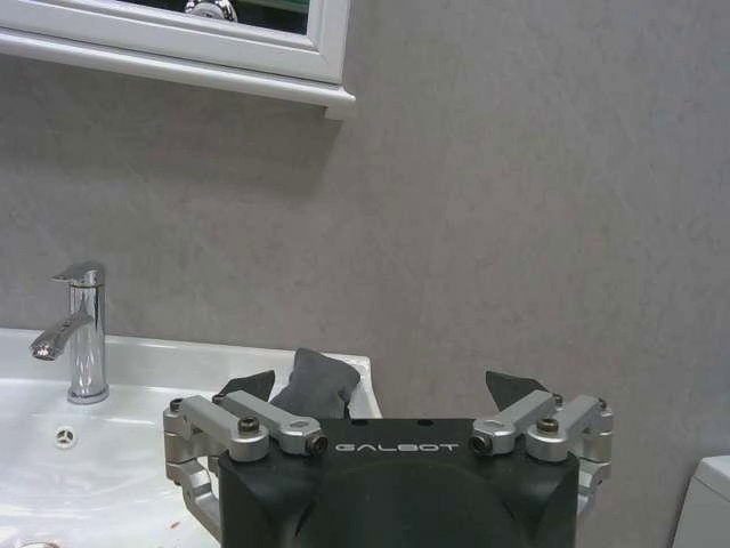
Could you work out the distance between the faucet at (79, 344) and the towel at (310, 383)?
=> approximately 298 mm
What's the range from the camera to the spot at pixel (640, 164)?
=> approximately 672 mm
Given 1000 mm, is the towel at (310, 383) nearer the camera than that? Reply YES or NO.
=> YES
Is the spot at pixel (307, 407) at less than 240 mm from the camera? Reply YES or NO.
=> NO
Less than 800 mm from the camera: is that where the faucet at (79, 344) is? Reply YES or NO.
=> YES
